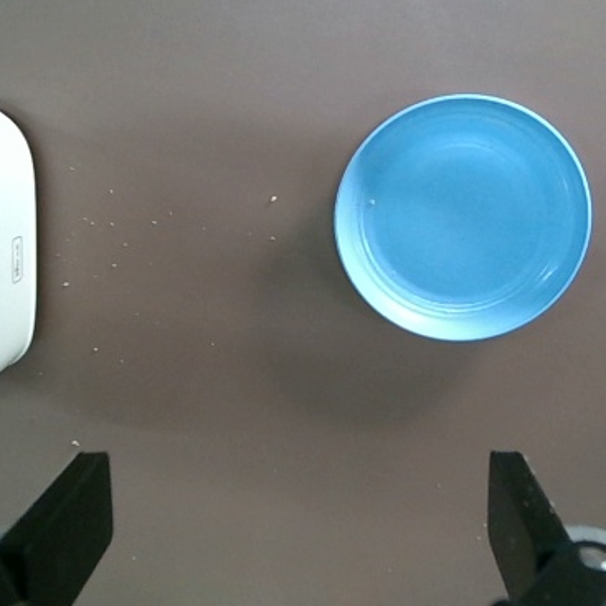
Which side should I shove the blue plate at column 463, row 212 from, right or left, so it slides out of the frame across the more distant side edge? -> Right
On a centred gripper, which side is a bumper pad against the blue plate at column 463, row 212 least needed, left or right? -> Left
